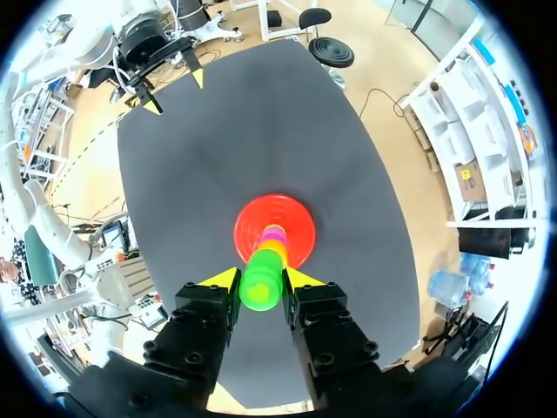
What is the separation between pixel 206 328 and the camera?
63 millimetres

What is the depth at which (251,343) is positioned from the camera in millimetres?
369

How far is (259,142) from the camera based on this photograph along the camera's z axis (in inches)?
16.02

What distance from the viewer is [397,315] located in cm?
34.1

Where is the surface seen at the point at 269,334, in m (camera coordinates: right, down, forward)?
(0.003, 0.322, 0.368)

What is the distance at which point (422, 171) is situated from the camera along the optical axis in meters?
1.034

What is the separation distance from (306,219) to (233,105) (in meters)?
0.334

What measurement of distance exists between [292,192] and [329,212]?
0.091m

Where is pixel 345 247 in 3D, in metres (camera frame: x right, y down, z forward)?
(0.169, 0.098, 0.375)

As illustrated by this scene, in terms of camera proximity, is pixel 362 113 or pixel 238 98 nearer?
pixel 238 98

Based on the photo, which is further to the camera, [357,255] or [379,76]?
[379,76]

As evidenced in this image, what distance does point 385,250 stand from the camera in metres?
0.364

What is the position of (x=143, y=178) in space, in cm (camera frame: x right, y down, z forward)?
(-35.0, -6.9, 42.6)

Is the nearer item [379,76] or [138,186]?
[138,186]

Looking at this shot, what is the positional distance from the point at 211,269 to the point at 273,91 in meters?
0.469

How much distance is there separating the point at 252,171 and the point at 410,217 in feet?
4.083

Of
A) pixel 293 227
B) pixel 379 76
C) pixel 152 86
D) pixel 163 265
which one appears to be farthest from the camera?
pixel 152 86

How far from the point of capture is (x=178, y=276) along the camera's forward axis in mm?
399

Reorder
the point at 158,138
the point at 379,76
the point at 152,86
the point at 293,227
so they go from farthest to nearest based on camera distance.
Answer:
1. the point at 152,86
2. the point at 379,76
3. the point at 158,138
4. the point at 293,227

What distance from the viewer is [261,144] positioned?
406 mm

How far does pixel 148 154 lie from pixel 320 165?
0.462 m

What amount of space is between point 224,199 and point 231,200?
16 millimetres

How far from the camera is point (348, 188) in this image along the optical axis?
38.3cm
